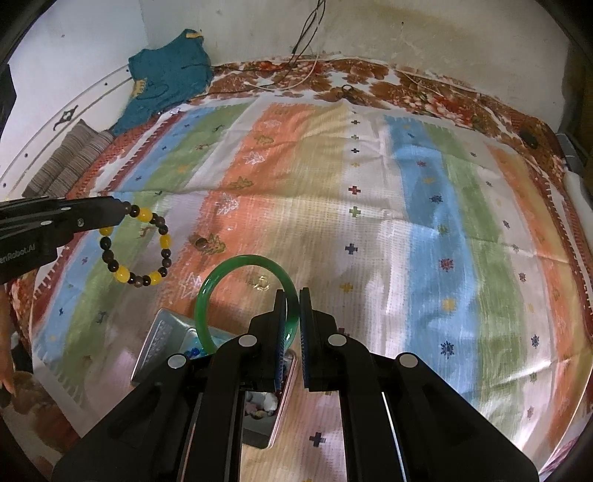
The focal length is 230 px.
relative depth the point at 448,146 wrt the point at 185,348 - 8.4 inches.
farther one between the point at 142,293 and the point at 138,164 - The point at 138,164.
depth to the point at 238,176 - 15.2 inches.
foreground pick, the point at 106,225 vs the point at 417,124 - The point at 106,225.
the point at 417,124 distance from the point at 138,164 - 29.1 inches.
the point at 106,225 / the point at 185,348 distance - 6.7 inches.
